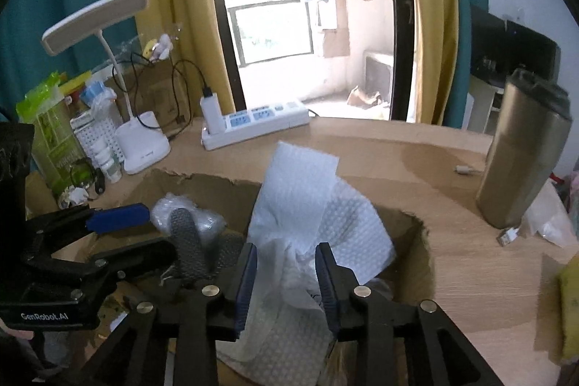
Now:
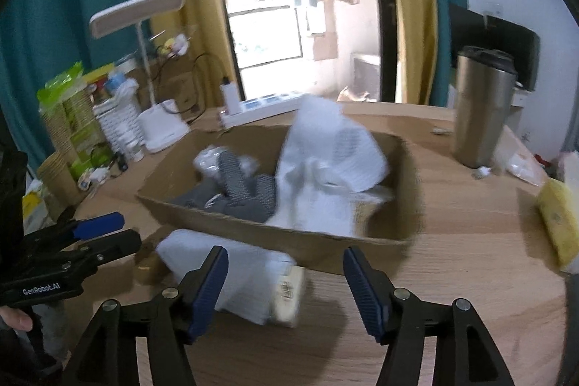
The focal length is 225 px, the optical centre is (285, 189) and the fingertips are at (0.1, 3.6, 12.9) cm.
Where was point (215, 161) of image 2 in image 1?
[168, 222]
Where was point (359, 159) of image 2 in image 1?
[356, 245]
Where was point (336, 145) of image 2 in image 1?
[323, 221]
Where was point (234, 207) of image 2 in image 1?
[186, 289]
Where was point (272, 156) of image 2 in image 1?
[244, 213]
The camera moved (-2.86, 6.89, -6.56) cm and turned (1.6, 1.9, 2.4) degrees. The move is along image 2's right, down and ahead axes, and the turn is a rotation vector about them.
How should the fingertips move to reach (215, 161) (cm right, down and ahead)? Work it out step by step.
In image 1: (168, 222)
Lens distortion: large, but it has little effect on this depth
Corrected for the turn = (168, 222) rotated by (-1.6, -1.9, -2.4) degrees = (159, 234)
Disparity in y = 234 - 161 = 73 px
Pixels from centre = 234 - 189 = 45 px
Depth = (focal length * move down - pixels from centre * move ahead) / disparity = (225 * 6.89 - 45 * (-6.56)) / 73 = (1550.25 - (-295.2)) / 73 = 1845.45 / 73 = 25.3 cm
Right of the camera: about -8.1 cm
Down from the camera: about -3.3 cm
From the fingertips = (right, down, depth) - fingertips = (-8.1, -3.3, 25.3) - (0.1, 3.6, 12.9) = (-8.2, -6.9, 12.4) cm
Would the fingertips close on that exact spot? no
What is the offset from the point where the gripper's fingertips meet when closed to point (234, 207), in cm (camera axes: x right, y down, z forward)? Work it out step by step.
In image 1: (186, 289)
Lens distortion: too large to triangulate
Depth: about 21.2 cm
Right of the camera = (x - centre x) * depth / focal length = (234 - 285) * 21.2 / 225 = -4.8 cm
Down from the camera = (y - centre y) * depth / focal length = (207 - 189) * 21.2 / 225 = 1.7 cm
From the fingertips = (right, down, depth) - fingertips = (-4.8, 1.7, 21.2) - (0.1, 3.6, 12.9) = (-4.9, -1.9, 8.3) cm
Would the fingertips close on that exact spot? no
